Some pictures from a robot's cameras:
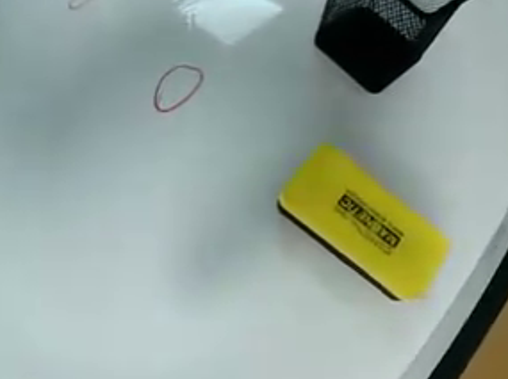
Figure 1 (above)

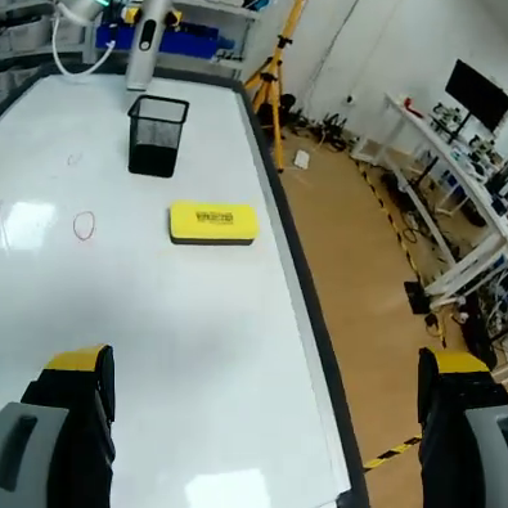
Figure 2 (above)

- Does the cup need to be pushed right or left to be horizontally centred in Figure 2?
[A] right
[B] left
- [A] right
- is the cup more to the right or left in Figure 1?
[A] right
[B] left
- [A] right
